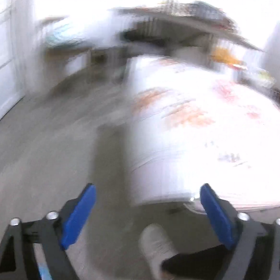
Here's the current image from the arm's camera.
In three-dimensional space, how far apart are the spot at pixel [29, 197] and the spot at pixel [172, 120]? Answer: about 69.6 centimeters
How far apart are the spot at pixel [74, 132] and the spot at pixel [114, 54] in real space, point to point? Answer: about 74.7 centimeters
Could you figure out which of the spot at pixel [186, 246] and the spot at pixel [74, 132] is farther away? Answer: the spot at pixel [74, 132]
What is the depth separation between the spot at pixel [114, 54] and the spot at pixel [127, 22], the farther of the two? Answer: about 24.2 centimeters
Tell me how far into the scene the spot at pixel [46, 93] sits, measured from the camera. Answer: about 105.2 centimeters
The spot at pixel [46, 93] from the spot at pixel [127, 22], distance? Answer: about 121.2 centimeters
what depth is the spot at pixel [29, 197] at Answer: about 50.7 centimeters
How far is the spot at pixel [172, 120] from where the picture was taken? Answer: about 25.4 centimeters
